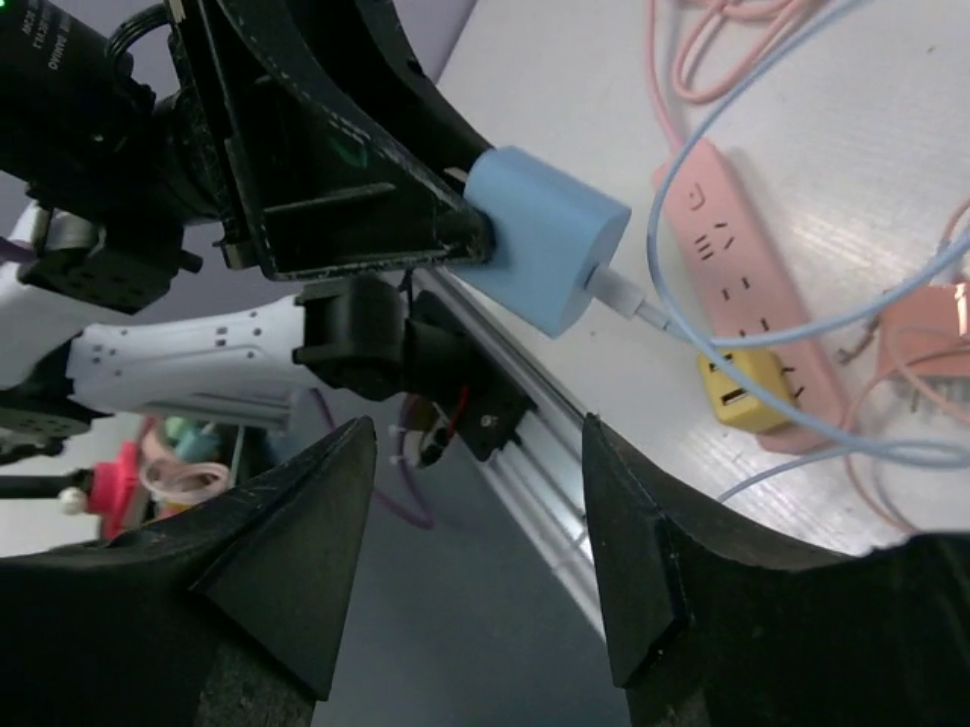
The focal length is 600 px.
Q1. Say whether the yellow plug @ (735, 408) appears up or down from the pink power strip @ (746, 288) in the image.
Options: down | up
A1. down

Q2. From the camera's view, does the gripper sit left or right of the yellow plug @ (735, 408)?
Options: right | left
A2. left

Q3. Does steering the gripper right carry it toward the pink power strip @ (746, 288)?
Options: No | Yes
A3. Yes

